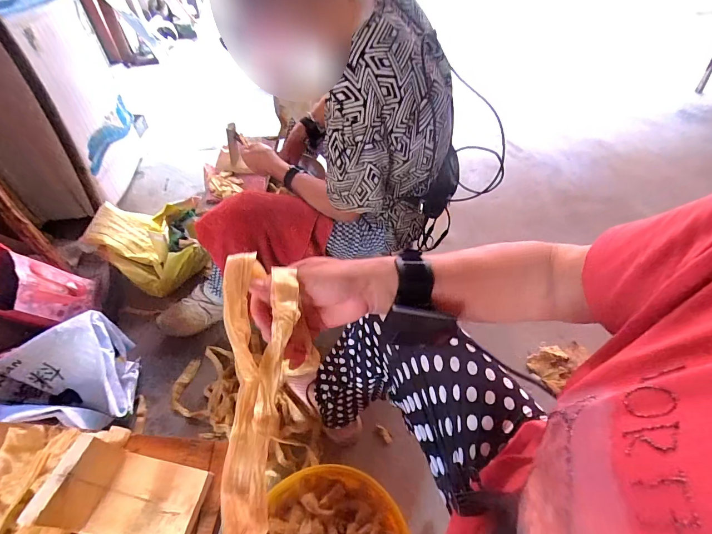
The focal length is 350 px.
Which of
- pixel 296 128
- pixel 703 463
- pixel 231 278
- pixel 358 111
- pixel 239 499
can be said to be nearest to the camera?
pixel 703 463

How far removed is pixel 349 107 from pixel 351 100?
0.034ft

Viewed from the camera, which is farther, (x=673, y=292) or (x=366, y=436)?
(x=366, y=436)

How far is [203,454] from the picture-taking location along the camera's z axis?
408 millimetres

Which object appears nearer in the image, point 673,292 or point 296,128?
point 673,292

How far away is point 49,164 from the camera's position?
1.10 meters

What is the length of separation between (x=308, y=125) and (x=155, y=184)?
2.918 feet

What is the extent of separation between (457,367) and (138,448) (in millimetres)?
400

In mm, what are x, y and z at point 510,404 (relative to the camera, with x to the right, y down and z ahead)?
(196, 174, 443)

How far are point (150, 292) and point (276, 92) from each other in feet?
2.32

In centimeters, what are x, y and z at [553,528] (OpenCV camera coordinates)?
(11.8, 15.6, 20.8)

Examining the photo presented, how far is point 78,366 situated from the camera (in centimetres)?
79.1

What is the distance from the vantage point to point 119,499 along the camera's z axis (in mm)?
362

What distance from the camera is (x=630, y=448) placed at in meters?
0.18

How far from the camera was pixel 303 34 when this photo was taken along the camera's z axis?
76.6 cm

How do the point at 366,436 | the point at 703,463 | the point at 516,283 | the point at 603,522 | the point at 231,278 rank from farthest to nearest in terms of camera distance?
1. the point at 366,436
2. the point at 516,283
3. the point at 231,278
4. the point at 603,522
5. the point at 703,463

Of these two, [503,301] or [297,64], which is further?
[297,64]

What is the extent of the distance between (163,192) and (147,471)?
4.526 ft

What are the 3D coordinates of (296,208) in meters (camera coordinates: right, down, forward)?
(-0.129, -0.126, 0.752)

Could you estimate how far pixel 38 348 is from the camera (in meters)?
0.78

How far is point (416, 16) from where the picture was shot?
0.64m

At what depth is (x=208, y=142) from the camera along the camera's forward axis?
1.77 meters

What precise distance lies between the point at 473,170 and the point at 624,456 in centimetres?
148.3
